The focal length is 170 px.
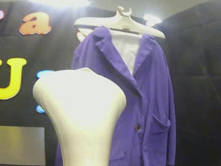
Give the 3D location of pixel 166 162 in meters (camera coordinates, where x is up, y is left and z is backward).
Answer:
(-0.349, -0.243, -0.574)

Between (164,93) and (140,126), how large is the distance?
16.9 centimetres

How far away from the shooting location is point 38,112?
3.097 ft

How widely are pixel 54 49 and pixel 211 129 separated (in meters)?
1.135

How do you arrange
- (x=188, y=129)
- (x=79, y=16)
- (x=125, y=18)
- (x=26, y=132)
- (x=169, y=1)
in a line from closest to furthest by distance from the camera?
(x=26, y=132), (x=125, y=18), (x=188, y=129), (x=79, y=16), (x=169, y=1)

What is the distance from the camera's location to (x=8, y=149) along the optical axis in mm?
298

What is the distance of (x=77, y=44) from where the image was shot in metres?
1.179

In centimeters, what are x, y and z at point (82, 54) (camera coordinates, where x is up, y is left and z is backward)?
(11.2, 9.0, -54.3)

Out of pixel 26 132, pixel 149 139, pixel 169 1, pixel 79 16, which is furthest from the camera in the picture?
pixel 169 1

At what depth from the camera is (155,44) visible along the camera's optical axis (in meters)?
0.609

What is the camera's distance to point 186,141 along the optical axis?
2.966ft

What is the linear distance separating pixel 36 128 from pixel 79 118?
0.465 m

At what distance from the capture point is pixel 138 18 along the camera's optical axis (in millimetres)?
1516

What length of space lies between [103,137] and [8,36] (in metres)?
1.146

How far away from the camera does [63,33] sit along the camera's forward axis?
115.5 centimetres

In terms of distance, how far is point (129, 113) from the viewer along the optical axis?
0.540m

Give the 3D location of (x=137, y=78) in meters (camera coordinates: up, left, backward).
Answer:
(0.018, -0.094, -0.571)

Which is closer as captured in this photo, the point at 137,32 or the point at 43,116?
the point at 137,32

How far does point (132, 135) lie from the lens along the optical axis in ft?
1.677

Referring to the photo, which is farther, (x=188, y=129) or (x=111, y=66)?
(x=188, y=129)

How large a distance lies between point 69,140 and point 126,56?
50.4 centimetres

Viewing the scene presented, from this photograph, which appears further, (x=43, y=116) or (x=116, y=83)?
(x=43, y=116)

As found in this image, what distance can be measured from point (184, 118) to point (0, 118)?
3.783ft
